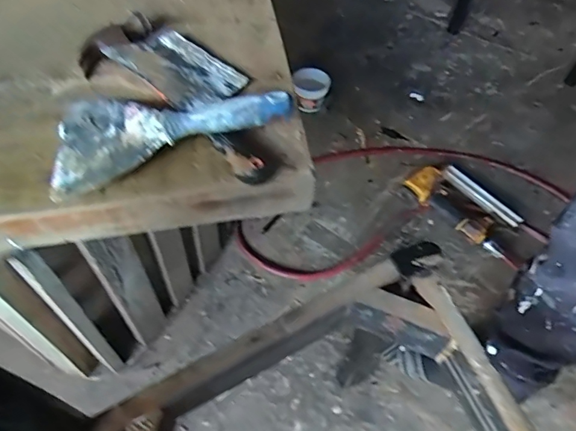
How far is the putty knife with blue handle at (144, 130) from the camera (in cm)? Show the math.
Opposite edges: (50, 189), (291, 96)
Real size ≈ 24.6 cm
Apparent size = √((291 - 50)² + (189 - 96)²) = 258 px
Focal length ≈ 480 px
Depth = focal length · real size / apparent size = 480 · 24.6 / 258 = 45.8 cm
